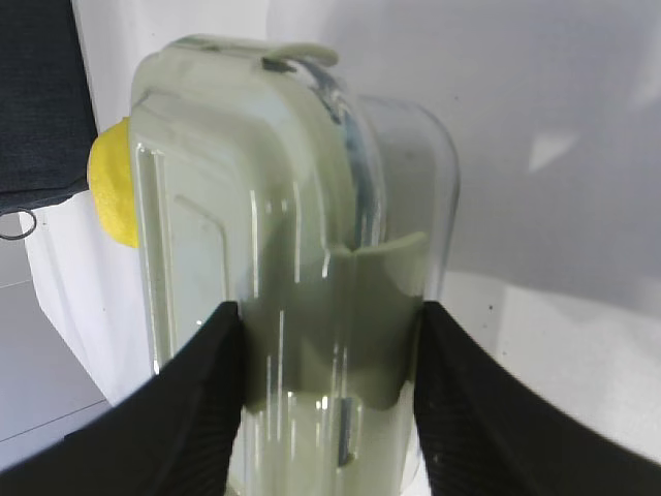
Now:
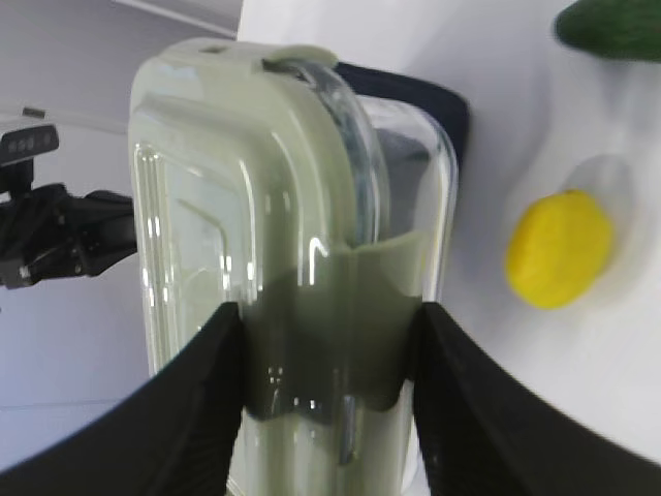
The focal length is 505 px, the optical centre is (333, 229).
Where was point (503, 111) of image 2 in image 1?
[104, 59]
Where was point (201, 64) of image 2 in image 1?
moved
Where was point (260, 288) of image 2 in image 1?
moved
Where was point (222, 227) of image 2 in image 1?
moved
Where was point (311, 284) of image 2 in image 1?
moved
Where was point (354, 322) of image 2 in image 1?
moved
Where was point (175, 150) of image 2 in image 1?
moved
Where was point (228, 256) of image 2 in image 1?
moved
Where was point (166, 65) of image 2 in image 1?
moved
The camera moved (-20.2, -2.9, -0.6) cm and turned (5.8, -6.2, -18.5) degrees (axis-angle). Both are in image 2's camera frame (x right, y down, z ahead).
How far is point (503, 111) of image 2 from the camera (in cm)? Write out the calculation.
In image 1: (104, 59)
Lens distortion: small
With the camera's turn undone = (104, 59) rotated by (-5.8, 6.2, 18.5) degrees = (225, 68)
Parallax in x = 225 - 503 = -278 px
Pixels from centre = 225 - 333 = -108 px
Depth = (focal length × move right - pixels from centre × move ahead) / parallax = (505 × (-20.2) - (-108) × (-0.6)) / (-278) = (-10201 - 64.8) / (-278) = -10265.8 / (-278) = 36.9 cm
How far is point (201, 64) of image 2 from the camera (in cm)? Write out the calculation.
In image 1: it moved, so can't triangulate
Depth by eye ≈ 12.0 cm
